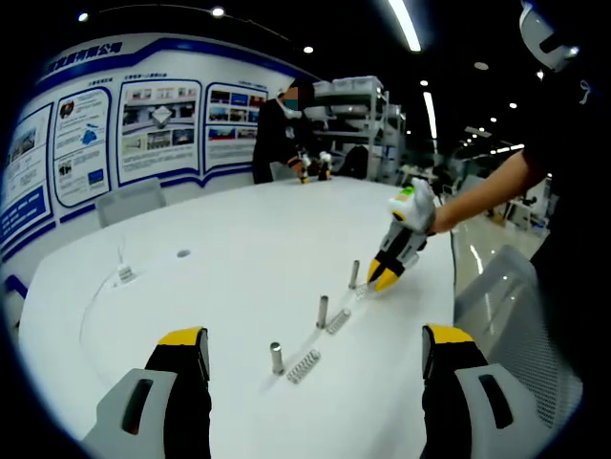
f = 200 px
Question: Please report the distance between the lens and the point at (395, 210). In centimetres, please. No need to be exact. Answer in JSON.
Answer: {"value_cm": 31}

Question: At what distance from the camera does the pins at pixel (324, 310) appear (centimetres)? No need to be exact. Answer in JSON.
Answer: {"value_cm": 27}

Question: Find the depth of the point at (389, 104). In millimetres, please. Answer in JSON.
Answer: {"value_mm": 2665}

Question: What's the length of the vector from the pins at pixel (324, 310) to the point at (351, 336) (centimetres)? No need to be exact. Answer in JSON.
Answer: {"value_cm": 6}

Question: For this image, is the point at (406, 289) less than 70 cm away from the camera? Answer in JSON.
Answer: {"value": true}

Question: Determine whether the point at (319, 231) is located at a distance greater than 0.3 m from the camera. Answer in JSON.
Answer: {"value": true}

